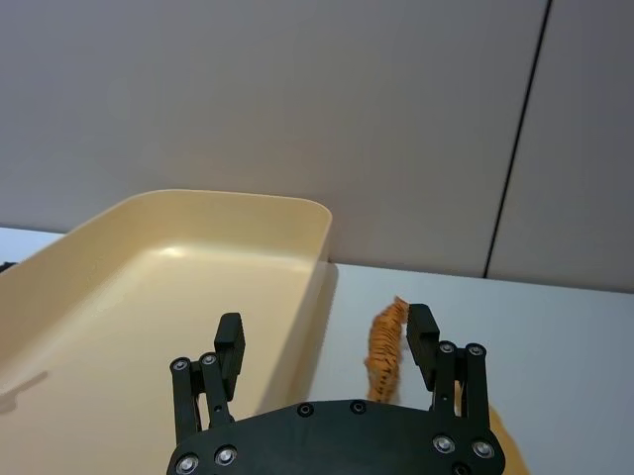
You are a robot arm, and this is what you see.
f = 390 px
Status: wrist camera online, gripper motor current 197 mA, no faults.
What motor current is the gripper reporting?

The gripper motor current is reported as 197 mA.

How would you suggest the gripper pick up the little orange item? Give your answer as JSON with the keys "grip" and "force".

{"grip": "close the fingers across its narrow middle", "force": "gentle"}

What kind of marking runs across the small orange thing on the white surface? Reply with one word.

Stripes

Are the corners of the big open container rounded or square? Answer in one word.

Rounded

How far from the camera would you say the orange striped toy animal @ (385,348) is?

About 28.9cm

Not the pixel distance, the real one: how far is pixel (123,374) from the orange striped toy animal @ (385,348)?

About 22.4cm

Taking depth into account, what's the distance between the cream-yellow central storage box @ (248,206) and pixel (505,51)?

About 31.4cm

